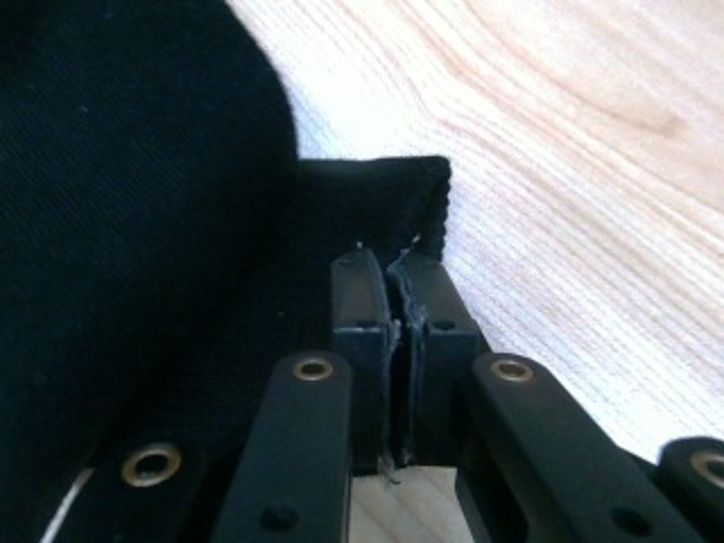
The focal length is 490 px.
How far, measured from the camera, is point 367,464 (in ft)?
0.26

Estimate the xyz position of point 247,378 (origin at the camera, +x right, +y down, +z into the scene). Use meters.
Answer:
(-0.021, 0.020, 0.090)

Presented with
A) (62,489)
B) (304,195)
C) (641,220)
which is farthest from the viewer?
(641,220)

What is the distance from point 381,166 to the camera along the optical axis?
0.11 m

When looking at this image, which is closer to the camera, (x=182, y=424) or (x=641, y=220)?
(x=182, y=424)

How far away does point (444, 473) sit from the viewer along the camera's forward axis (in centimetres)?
10.3

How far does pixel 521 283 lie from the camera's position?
12.1 centimetres

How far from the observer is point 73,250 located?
96 millimetres

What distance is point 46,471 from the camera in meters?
0.08

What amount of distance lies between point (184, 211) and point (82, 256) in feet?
0.07

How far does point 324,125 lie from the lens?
0.433ft

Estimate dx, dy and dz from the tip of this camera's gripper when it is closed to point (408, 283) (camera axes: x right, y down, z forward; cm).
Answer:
(0.6, -0.4, -2.2)

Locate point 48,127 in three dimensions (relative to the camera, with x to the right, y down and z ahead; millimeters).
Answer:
(-68, -31, 102)

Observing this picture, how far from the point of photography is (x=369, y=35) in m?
0.14

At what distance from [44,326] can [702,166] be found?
0.16 metres

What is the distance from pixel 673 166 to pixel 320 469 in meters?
0.13

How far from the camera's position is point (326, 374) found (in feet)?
0.23

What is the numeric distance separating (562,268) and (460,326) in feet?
0.19

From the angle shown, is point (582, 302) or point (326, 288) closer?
point (326, 288)

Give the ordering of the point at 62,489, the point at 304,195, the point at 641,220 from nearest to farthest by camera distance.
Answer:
the point at 62,489 < the point at 304,195 < the point at 641,220

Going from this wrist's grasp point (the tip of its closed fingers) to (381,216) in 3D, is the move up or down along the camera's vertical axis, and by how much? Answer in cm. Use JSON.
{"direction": "up", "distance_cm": 1.8}

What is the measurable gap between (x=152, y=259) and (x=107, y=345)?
25mm

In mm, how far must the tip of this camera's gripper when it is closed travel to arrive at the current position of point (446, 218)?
25

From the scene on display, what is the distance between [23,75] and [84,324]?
0.197ft

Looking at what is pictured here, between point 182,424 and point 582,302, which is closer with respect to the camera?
point 182,424

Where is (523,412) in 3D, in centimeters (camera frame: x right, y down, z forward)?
(2.1, 1.8, 6.4)

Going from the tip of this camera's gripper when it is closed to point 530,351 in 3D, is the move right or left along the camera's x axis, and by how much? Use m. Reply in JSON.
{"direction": "right", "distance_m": 0.036}
